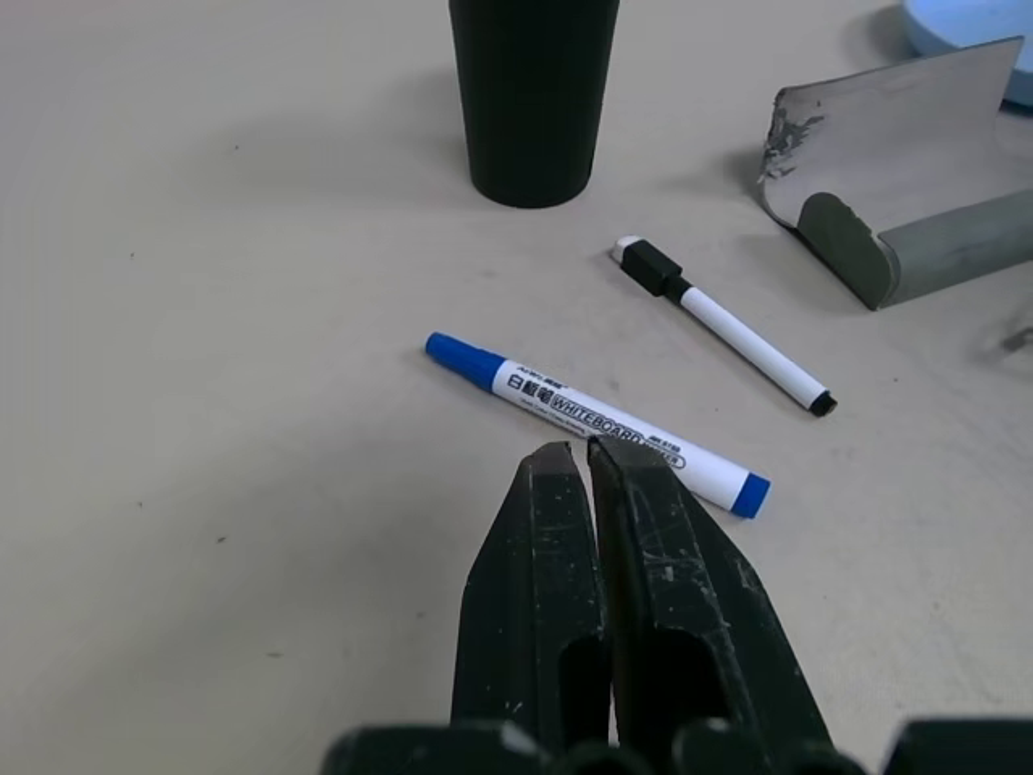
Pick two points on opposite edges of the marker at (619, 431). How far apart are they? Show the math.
True size ≈ 10.6 cm
Endpoints: (429, 337), (762, 502)
Apparent size = √((762 − 429)² + (502 − 337)²) = 372 px
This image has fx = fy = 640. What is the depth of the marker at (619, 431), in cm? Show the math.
Depth = focal length × true size ÷ apparent size = 640 × 10.6 ÷ 372 = 18.2 cm
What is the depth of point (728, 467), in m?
0.167
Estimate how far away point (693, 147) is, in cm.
27.1
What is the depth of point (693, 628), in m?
0.061
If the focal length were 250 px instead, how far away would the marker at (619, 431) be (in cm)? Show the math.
Depth = focal length × true size ÷ apparent size = 250 × 10.6 ÷ 372 = 7.1 cm
